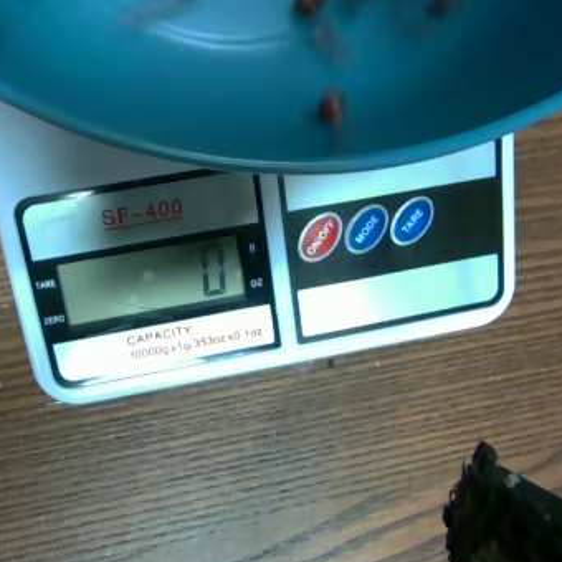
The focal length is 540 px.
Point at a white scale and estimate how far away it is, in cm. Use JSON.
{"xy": [197, 273], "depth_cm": 15.7}
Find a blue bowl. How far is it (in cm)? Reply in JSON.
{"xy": [219, 66], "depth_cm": 13.4}
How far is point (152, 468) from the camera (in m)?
0.180
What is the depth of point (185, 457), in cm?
18.1
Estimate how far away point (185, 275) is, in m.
0.156
